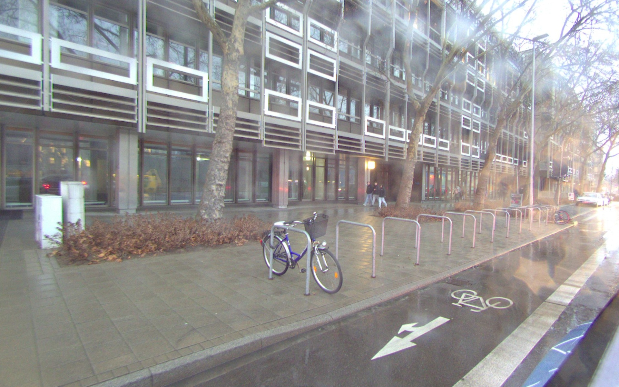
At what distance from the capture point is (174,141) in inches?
623

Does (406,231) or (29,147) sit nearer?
(406,231)

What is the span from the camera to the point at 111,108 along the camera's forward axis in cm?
1018

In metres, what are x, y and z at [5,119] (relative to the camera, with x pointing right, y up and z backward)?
(-10.08, 2.28, -10.78)

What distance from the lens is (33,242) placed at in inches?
270

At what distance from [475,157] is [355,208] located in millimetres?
20095

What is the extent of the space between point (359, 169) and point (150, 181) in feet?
69.2

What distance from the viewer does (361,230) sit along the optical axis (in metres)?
10.3

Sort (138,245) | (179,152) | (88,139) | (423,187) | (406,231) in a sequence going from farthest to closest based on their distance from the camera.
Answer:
(423,187)
(179,152)
(88,139)
(406,231)
(138,245)

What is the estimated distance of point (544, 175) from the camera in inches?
1845

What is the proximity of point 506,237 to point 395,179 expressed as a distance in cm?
1881

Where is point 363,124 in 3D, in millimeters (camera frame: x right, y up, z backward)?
(3529, 3789, -19326)

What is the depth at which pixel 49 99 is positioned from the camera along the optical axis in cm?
926

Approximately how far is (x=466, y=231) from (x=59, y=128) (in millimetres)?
15884

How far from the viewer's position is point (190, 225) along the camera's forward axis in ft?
25.7

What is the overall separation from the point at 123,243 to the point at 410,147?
42.7ft

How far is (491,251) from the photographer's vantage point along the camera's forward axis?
7.91 m

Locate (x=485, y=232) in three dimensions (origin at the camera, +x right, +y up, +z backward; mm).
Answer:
(6233, -1414, -11085)

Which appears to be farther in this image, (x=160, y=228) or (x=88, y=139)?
(x=88, y=139)

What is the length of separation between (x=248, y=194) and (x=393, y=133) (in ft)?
38.0

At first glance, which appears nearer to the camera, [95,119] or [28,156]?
[95,119]

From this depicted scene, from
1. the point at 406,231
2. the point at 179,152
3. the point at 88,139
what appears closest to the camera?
the point at 406,231

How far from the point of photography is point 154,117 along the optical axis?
12105 millimetres
